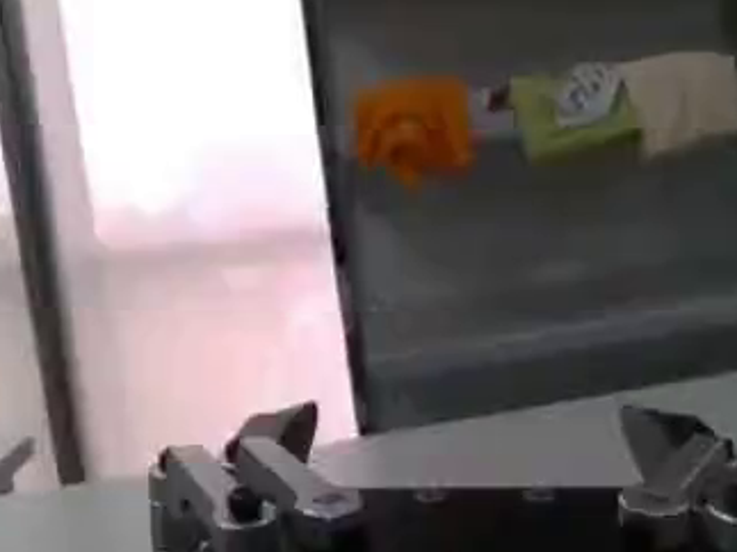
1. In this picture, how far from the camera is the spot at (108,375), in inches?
71.9 inches
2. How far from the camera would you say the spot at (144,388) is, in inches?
72.0 inches
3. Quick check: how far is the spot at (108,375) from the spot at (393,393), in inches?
28.1 inches
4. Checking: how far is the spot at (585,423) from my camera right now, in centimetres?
62.9 centimetres
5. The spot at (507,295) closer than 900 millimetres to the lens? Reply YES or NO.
NO
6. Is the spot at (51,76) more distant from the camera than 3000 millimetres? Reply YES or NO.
NO
